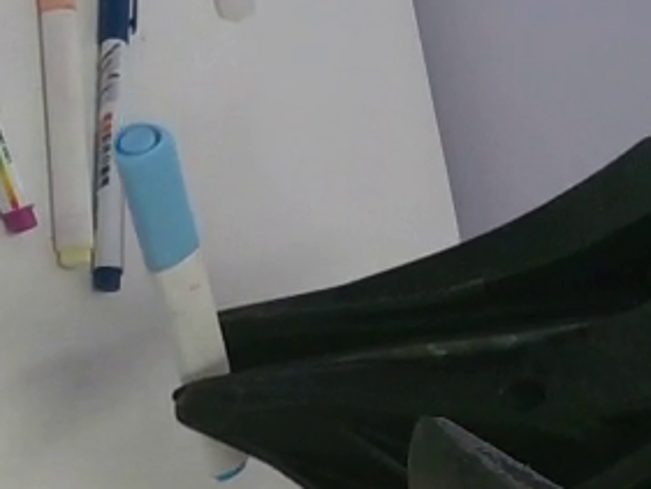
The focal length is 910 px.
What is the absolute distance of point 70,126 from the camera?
31.8 centimetres

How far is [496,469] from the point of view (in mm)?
115

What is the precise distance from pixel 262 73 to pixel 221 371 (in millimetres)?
286

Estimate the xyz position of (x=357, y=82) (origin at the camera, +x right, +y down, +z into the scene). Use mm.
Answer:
(19, -103, 602)

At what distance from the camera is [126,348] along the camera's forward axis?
333mm

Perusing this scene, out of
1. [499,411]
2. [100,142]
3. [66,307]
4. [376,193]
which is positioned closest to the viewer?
[499,411]

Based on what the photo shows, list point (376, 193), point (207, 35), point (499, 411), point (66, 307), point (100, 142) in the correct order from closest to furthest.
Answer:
point (499, 411) < point (66, 307) < point (100, 142) < point (207, 35) < point (376, 193)

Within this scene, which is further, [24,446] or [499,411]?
[24,446]

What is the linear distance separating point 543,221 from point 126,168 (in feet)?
0.33

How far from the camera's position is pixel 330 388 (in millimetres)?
207

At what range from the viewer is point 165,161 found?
0.574 feet

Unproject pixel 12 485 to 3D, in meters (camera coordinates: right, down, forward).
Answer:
(-0.097, 0.075, 0.268)

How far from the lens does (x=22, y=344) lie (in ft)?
0.93

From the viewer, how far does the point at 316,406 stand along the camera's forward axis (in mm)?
208

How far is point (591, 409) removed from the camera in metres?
0.18

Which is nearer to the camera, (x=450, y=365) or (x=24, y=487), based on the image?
(x=450, y=365)

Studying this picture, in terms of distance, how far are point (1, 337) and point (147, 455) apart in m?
0.08

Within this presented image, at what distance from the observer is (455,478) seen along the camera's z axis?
0.402 feet

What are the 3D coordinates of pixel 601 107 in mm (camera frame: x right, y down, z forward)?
(208, -103, 744)

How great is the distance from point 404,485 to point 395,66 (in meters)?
0.49

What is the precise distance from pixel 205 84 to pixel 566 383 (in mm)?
275

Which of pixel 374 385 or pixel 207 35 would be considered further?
pixel 207 35

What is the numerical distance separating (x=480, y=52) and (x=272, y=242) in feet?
1.27
